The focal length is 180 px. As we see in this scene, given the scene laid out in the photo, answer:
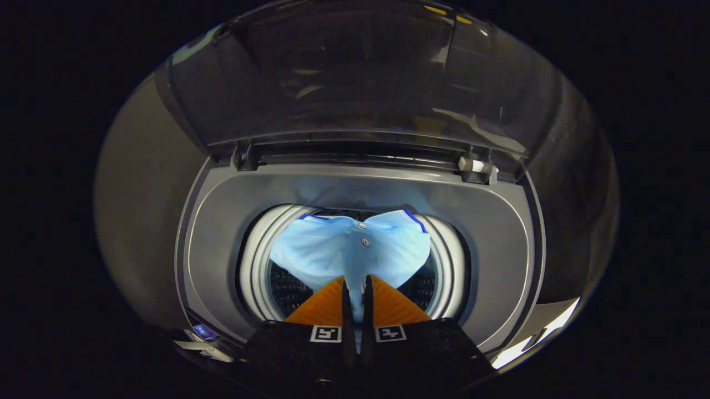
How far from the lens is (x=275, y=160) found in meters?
0.15

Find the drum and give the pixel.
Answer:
(255, 266)

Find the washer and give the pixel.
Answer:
(222, 244)

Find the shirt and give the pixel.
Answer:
(327, 249)

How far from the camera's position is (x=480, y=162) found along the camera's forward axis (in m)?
0.12
